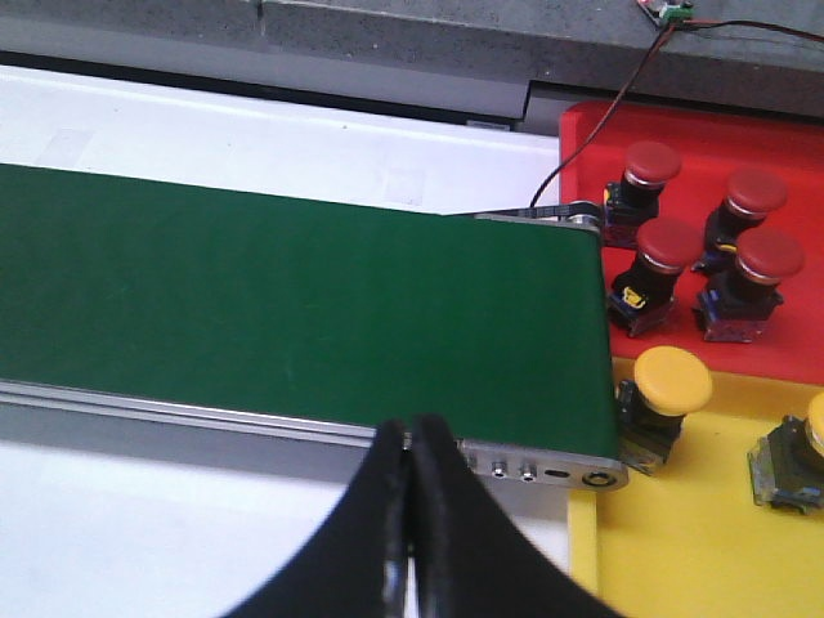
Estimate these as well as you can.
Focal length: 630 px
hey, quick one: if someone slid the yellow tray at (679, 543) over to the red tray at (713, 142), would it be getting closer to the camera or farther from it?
farther
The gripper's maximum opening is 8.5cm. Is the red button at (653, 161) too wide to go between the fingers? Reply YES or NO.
NO
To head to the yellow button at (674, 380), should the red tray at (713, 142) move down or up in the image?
down
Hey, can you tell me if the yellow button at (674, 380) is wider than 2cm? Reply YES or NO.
YES
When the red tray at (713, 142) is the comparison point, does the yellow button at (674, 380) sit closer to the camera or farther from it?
closer
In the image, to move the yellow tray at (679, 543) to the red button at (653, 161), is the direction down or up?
up
